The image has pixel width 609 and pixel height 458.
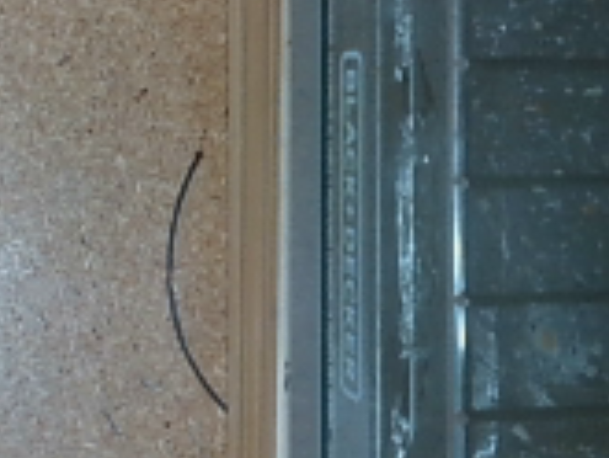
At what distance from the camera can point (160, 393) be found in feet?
0.991

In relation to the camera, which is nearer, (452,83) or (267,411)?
(452,83)

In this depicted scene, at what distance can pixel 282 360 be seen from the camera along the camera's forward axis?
9.42 inches

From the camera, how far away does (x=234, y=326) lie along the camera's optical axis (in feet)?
0.972

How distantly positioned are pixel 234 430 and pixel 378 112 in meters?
0.114

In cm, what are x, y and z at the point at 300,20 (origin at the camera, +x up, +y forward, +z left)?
(4.2, 22.7, 0.1)

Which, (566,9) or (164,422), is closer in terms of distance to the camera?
(566,9)

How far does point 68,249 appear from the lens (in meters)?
0.291

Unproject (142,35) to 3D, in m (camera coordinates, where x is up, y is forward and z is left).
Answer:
(0.050, 0.288, 0.042)

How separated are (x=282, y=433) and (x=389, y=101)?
0.074 m

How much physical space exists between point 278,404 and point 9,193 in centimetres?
9.4

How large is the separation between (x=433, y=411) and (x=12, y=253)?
120 millimetres

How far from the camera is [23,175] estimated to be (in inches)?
11.25

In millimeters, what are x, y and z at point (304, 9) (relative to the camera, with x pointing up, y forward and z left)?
(44, 226, 0)

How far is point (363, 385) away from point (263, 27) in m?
0.084

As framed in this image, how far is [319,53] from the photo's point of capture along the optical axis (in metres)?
0.225

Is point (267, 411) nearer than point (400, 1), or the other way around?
point (400, 1)

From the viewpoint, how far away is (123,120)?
0.951ft

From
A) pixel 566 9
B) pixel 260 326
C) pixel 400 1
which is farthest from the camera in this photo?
pixel 260 326

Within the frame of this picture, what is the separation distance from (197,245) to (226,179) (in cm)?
1.9

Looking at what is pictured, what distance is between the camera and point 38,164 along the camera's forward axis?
0.286 meters

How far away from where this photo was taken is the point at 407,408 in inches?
8.84

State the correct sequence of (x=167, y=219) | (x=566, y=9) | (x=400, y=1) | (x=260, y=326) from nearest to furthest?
(x=400, y=1), (x=566, y=9), (x=260, y=326), (x=167, y=219)
